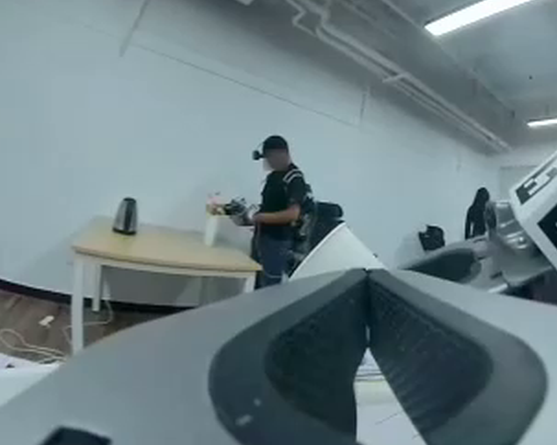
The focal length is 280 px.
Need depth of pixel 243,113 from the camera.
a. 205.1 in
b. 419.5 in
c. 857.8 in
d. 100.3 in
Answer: d
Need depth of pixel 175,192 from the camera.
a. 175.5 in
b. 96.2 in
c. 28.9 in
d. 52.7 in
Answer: b
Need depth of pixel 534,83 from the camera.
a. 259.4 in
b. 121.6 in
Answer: b
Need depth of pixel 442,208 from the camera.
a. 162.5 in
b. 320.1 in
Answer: a
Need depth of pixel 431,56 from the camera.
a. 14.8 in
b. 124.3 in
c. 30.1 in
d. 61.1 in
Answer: b
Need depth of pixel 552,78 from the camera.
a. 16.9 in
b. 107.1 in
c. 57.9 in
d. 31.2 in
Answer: b
